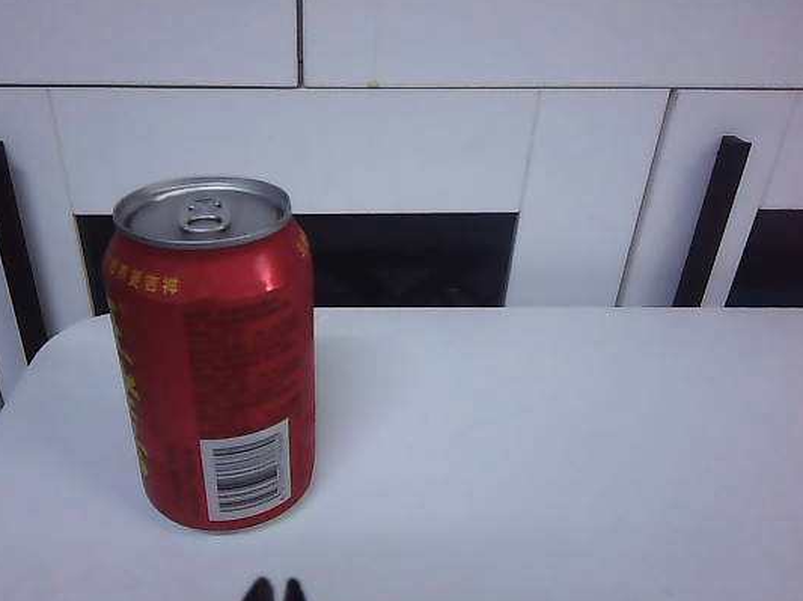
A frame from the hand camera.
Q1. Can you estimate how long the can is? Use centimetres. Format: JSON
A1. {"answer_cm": 12.3}

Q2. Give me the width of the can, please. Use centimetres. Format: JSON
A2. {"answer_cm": 6.3}

